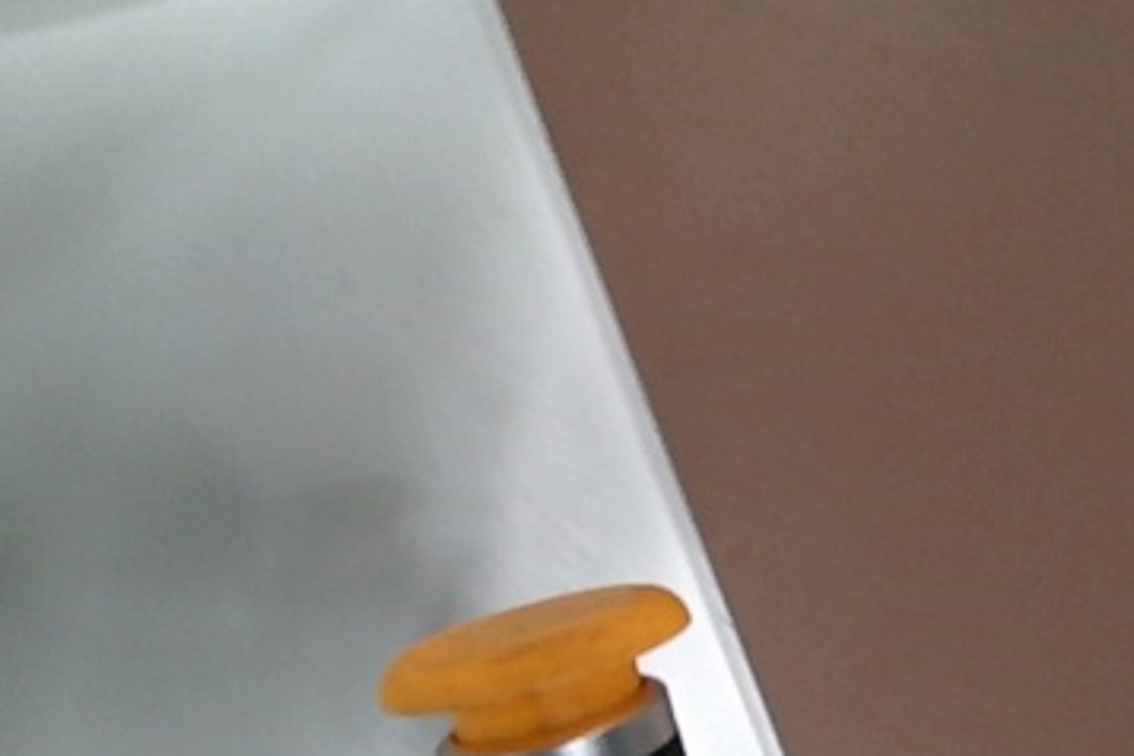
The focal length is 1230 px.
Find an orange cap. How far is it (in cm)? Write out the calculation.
Location: (538, 675)
Edge pixels: (405, 714), (671, 638)
Size in the image = √((671 − 405)² + (714 − 638)²) = 277 px
True size ≈ 3.5 cm
Depth = focal length × true size ÷ size in the image = 1230 × 3.5 ÷ 277 = 15.5 cm
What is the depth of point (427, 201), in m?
0.274
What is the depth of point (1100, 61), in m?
0.547
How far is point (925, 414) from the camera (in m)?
0.508
